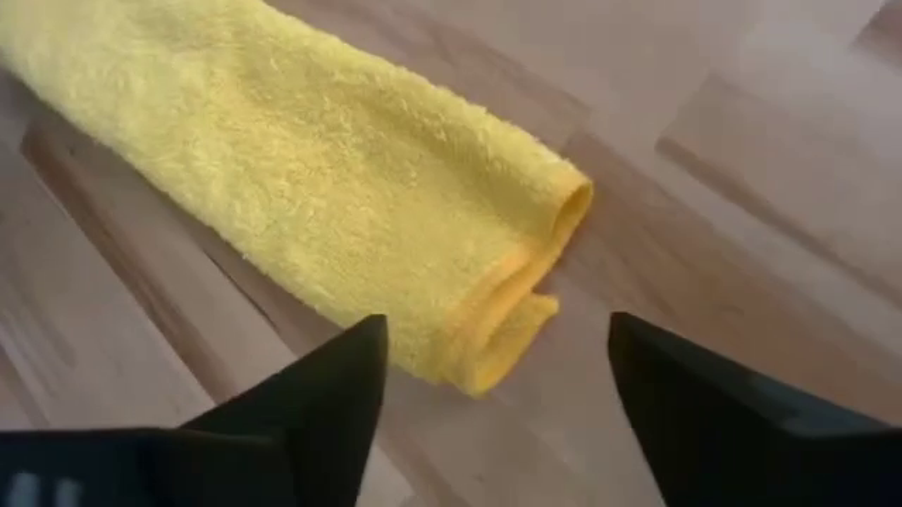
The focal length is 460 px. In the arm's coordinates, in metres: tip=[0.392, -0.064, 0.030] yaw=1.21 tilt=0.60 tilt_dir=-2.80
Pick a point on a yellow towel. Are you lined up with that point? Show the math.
Yellow towel: pixel (392, 202)
Going straight down, the gripper lands at: (531, 326)
Gap right in the image ≈ -0.042 m
Gap up in the image ≈ 0.039 m
Image right, in the arm's axes = (cos(yaw), sin(yaw)) = (cos(1.21), sin(1.21)) = (0.353, 0.936)
Image up, in the arm's axes = (-sin(yaw), cos(yaw)) = (-0.936, 0.353)
Move = gap right · image right + gap up · image up = -0.042 · (0.353, 0.936) + 0.039 · (-0.936, 0.353) = (-0.051, -0.026) m
New position = tip + move = (0.392, -0.064) + (-0.051, -0.026) = (0.341, -0.090) m
Length of the move = √((-0.051)² + (-0.026)²) = 0.057 m
Lined up (within 0.02 m)? 0.057 ≥ 0.02, so no
